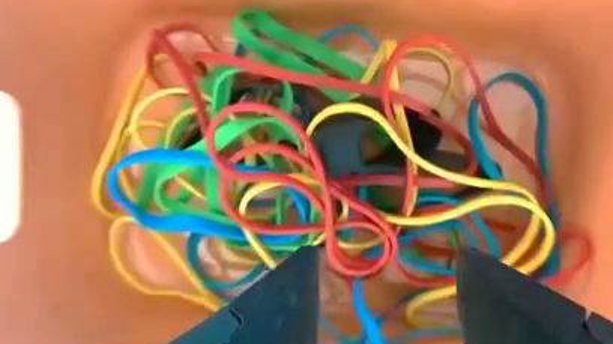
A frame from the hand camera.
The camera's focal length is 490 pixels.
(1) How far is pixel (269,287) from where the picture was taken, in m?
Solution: Depth: 0.082 m.
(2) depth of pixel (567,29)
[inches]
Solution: Depth: 5.8 in.
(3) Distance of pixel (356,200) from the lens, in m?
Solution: 0.162 m, roughly.
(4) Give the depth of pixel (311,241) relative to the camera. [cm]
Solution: Roughly 17.1 cm.
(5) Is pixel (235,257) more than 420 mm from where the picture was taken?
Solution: No
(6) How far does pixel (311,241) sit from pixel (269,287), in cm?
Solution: It comes to 8.9 cm.
